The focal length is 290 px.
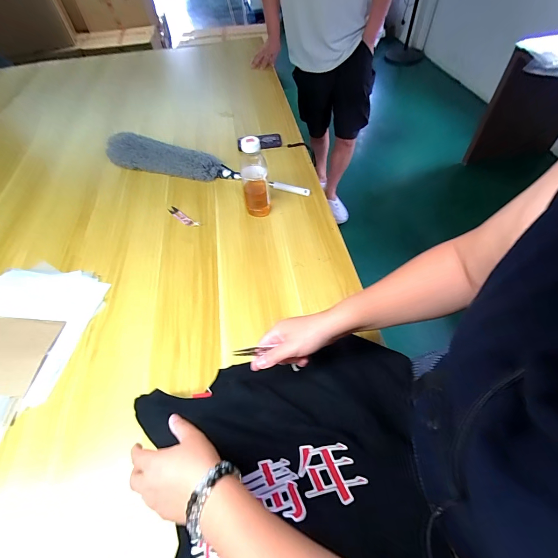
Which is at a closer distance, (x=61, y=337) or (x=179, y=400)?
(x=179, y=400)

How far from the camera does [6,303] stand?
2.158 ft

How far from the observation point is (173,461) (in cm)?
31.3

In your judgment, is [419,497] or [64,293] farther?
[64,293]

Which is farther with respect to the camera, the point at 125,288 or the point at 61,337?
the point at 125,288

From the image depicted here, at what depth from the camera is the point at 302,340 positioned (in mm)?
380

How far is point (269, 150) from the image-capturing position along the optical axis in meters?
0.966

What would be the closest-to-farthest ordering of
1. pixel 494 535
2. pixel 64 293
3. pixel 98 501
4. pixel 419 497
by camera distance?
pixel 494 535 < pixel 419 497 < pixel 98 501 < pixel 64 293

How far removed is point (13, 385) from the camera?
1.786 ft

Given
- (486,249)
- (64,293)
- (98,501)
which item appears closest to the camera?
(486,249)

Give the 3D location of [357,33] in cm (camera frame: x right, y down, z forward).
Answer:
(35.8, -112.1, 134.4)

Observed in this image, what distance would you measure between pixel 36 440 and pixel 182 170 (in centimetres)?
72.8

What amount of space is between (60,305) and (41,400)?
0.659 ft

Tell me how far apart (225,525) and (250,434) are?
0.676 feet

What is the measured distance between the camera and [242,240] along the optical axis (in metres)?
0.729

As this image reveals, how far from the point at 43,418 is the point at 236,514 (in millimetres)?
472

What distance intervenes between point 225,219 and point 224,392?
442mm

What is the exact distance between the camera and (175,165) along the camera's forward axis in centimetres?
88.7

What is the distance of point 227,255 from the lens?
68.6cm

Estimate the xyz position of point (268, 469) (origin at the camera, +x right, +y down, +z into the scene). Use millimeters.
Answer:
(-15, 284, 438)

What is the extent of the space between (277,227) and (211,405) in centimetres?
46.6

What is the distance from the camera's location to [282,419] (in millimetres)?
477

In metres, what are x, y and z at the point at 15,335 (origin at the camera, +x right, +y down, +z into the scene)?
(-0.550, 0.118, 0.613)
